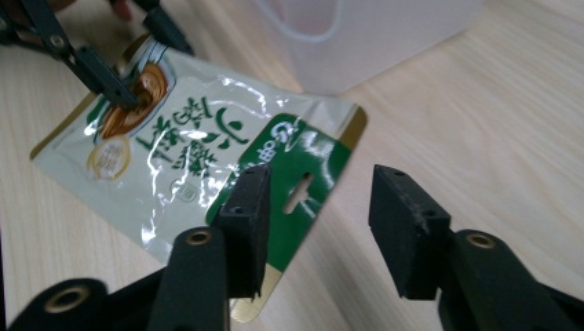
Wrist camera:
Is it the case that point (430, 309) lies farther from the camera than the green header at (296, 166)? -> no
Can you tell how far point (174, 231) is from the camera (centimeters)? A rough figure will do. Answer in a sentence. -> The range from the camera to point (174, 231) is 16 centimeters.
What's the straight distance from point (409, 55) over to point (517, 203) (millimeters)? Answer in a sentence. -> The actual distance between point (409, 55) and point (517, 203) is close to 107 millimeters.
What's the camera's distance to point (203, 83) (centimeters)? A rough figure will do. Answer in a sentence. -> Seen from the camera, point (203, 83) lies at a depth of 18 centimeters.
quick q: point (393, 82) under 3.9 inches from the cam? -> no
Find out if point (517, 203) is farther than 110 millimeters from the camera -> yes
